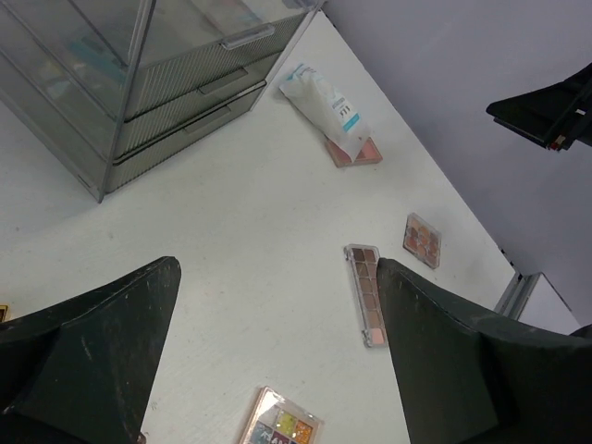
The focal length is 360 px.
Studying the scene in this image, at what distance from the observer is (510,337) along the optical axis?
0.067 metres

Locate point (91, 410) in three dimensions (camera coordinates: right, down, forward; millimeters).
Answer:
(-48, 45, 87)

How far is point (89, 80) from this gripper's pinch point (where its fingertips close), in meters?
0.199

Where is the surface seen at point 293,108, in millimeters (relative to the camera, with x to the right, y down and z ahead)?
(7, -180, 559)

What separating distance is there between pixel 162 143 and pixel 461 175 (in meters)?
0.648

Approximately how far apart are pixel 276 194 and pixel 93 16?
0.897 feet

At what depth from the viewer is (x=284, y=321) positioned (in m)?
0.383

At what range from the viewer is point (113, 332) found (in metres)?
0.098

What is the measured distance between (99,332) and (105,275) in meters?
0.248

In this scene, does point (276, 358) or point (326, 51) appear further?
point (326, 51)

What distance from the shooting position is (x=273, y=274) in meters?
0.402

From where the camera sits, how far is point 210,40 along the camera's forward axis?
0.273 meters

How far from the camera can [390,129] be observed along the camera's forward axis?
687 mm

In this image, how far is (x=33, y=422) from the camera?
71 mm

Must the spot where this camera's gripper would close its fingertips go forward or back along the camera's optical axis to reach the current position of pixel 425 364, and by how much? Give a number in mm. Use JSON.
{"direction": "back", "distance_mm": 53}

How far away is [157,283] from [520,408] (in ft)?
0.362

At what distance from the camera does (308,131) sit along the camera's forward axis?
1.807ft

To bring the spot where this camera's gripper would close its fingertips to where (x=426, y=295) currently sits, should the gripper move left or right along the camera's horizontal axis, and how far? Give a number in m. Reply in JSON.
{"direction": "right", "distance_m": 0.043}

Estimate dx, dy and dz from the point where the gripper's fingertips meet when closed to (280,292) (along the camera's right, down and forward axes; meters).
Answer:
(-0.004, 0.057, 0.247)

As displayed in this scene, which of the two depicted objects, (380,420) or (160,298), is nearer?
(160,298)

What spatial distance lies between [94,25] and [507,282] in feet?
2.342

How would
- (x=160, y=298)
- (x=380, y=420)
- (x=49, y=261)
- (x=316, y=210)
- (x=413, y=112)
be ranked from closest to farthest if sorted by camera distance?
(x=160, y=298), (x=49, y=261), (x=380, y=420), (x=316, y=210), (x=413, y=112)

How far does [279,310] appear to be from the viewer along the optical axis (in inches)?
15.19

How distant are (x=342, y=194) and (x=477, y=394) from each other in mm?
464

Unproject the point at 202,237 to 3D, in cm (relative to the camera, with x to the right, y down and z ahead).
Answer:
(-9.0, 1.2, 37.7)

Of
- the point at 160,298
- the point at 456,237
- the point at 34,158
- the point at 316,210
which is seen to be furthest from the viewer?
the point at 456,237

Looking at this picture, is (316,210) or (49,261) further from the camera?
(316,210)
